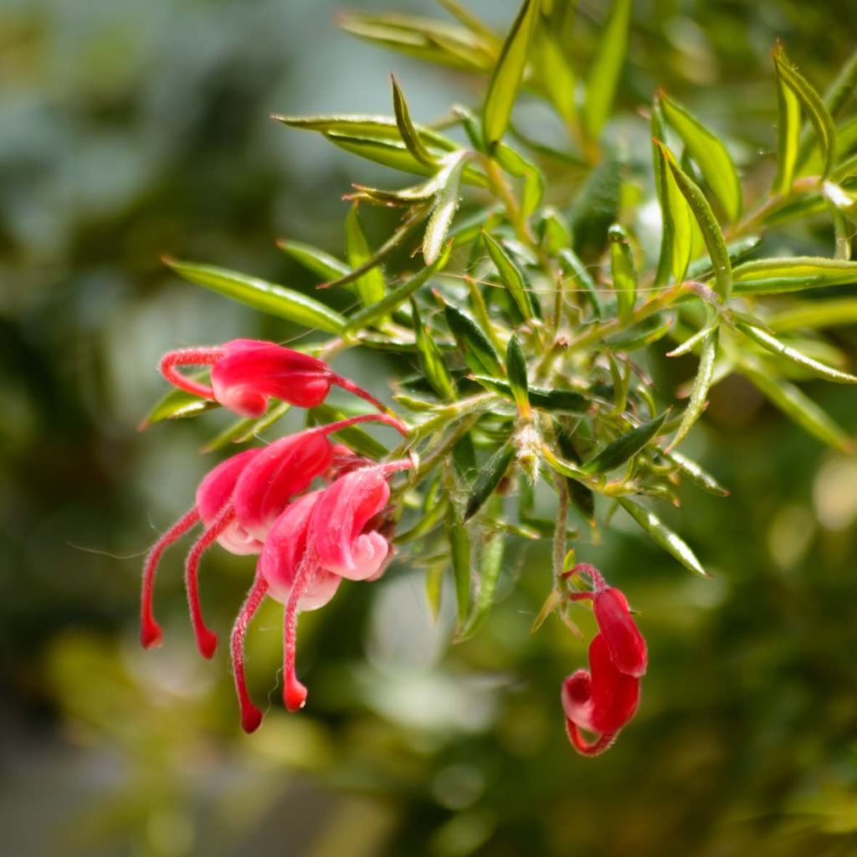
width across the red flower bud near column 258, row 376 ... 0.7cm
estimated width of the dark green leaf near column 261, row 295 ... 0.3cm
the red flower bud near column 258, row 376 length ... 2.1cm
the red flower bud near column 258, row 376 → the narrow green leaf near column 364, row 128 length ... 2.8cm
the dark green leaf near column 261, row 295 end-to-end length ... 2.0cm
